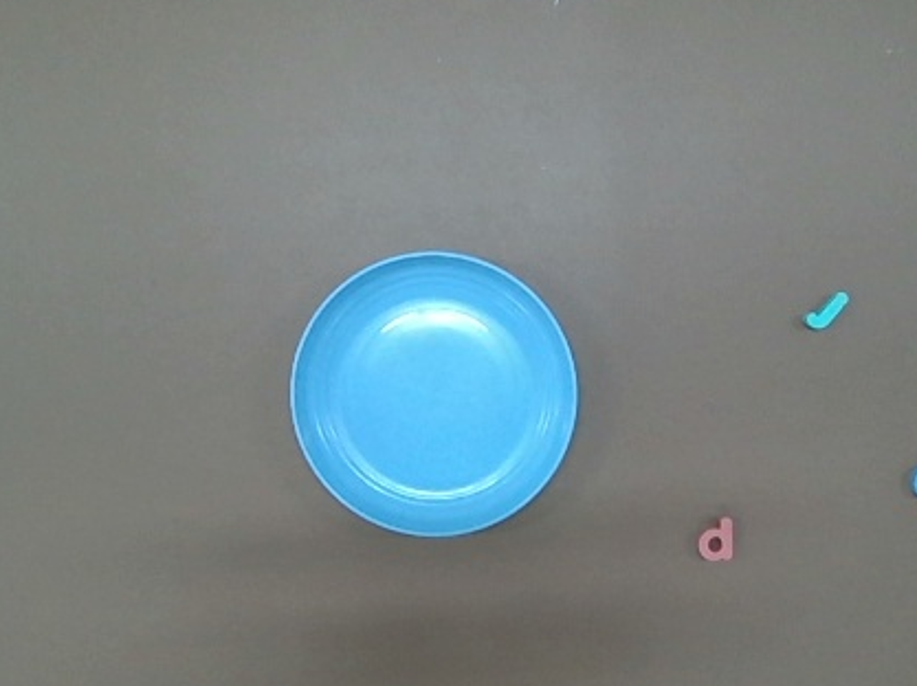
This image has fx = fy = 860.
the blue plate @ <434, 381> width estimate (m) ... 0.198
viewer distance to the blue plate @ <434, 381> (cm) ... 60.6
